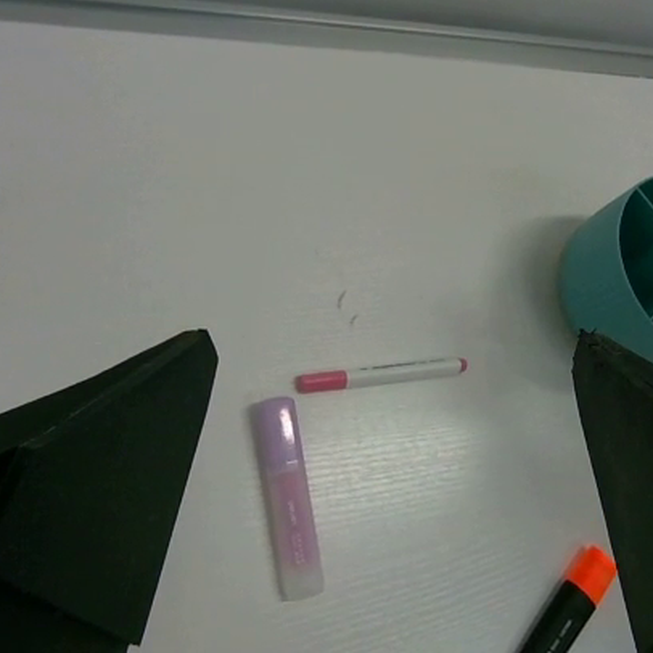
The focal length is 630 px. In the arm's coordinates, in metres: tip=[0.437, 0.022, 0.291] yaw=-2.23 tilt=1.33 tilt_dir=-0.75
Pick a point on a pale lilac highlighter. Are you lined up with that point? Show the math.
Pale lilac highlighter: pixel (279, 447)
Going straight down, the gripper lands at: (247, 482)
Error right in the image: about 0.015 m
Error up in the image: about 0.019 m
Image right, in the arm's axes = (cos(yaw), sin(yaw)) = (cos(-2.23), sin(-2.23)) = (-0.612, -0.790)
Image up, in the arm's axes = (-sin(yaw), cos(yaw)) = (0.790, -0.612)
Move = error right * image right + error up * image up = 0.015 * (-0.612, -0.790) + 0.019 * (0.790, -0.612) = (0.006, -0.023) m
New position = tip + move = (0.437, 0.022) + (0.006, -0.023) = (0.443, -0.001) m
Distance to move = sqrt(0.006^2 + (-0.023)^2) = 0.024 m
Lined up (within 0.02 m)? 0.024 >= 0.02, so no
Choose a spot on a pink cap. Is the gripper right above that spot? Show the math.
Pink cap: pixel (322, 380)
Going straight down, the gripper lands at: (247, 482)
Error right in the image: about 0.041 m
Error up in the image: about 0.065 m
Image right, in the arm's axes = (cos(yaw), sin(yaw)) = (cos(-2.23), sin(-2.23)) = (-0.612, -0.790)
Image up, in the arm's axes = (-sin(yaw), cos(yaw)) = (0.790, -0.612)
Move = error right * image right + error up * image up = 0.041 * (-0.612, -0.790) + 0.065 * (0.790, -0.612) = (0.026, -0.072) m
New position = tip + move = (0.437, 0.022) + (0.026, -0.072) = (0.463, -0.050) m
Distance to move = sqrt(0.026^2 + (-0.072)^2) = 0.077 m
Lined up (within 0.02 m)? 0.077 >= 0.02, so no
